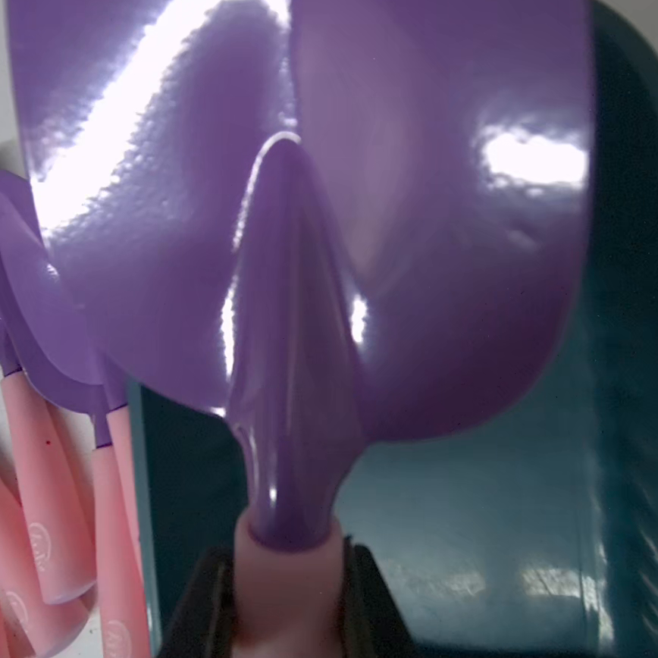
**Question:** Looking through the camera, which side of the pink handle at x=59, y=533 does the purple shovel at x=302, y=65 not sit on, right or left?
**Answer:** left

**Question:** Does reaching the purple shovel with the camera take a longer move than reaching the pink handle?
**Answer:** no

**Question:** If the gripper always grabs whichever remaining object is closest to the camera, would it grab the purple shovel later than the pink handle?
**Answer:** no

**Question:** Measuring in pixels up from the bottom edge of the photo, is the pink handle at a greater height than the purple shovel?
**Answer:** no

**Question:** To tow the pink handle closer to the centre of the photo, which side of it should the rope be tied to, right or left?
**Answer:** right

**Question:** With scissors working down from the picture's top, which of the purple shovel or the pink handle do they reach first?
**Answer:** the purple shovel

